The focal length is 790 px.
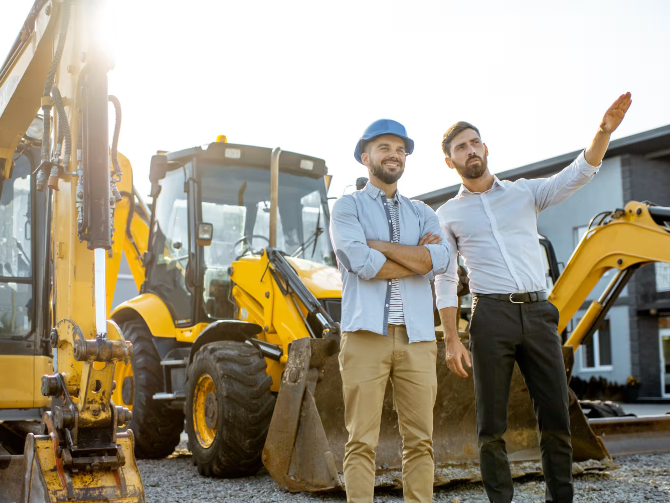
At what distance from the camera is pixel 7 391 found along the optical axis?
5663mm

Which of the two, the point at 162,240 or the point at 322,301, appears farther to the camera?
the point at 162,240

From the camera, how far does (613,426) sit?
7.41m

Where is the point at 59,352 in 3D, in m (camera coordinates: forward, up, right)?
(3.26, -0.42, -1.14)

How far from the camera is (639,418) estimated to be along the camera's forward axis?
7588 millimetres

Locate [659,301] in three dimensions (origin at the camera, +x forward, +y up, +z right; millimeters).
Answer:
(21358, -1340, 8713)

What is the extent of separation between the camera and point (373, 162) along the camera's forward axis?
11.8 feet

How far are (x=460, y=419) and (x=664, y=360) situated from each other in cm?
1783

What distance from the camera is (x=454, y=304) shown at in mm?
3739

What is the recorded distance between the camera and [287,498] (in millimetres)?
4934

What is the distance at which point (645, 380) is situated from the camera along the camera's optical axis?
2135cm

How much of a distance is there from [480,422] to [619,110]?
1551 millimetres

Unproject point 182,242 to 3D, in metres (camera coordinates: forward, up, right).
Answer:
(7.29, 0.08, -1.41)

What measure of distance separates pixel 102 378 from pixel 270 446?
2.30 meters

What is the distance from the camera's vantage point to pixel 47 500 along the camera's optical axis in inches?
114

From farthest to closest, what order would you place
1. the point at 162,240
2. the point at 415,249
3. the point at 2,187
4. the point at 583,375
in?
the point at 583,375, the point at 162,240, the point at 2,187, the point at 415,249

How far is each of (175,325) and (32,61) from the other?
3.68 metres

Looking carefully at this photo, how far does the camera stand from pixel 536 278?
12.4ft

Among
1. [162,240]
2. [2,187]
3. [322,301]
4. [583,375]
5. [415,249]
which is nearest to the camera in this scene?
[415,249]

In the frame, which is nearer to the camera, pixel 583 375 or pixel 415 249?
pixel 415 249

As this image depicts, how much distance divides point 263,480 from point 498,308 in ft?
8.95

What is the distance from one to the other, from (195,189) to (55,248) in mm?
3667
